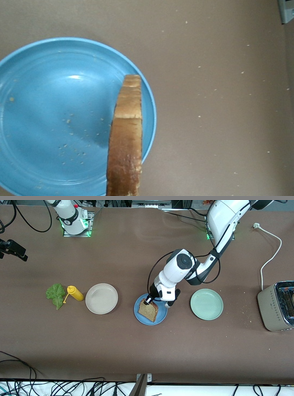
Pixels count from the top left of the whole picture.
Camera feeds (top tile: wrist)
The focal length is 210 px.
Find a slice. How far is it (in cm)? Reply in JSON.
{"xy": [125, 170], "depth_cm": 11.2}
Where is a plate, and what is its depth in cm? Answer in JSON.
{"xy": [33, 133], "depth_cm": 23.7}
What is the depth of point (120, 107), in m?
0.130
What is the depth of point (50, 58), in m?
0.215
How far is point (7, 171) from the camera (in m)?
0.230
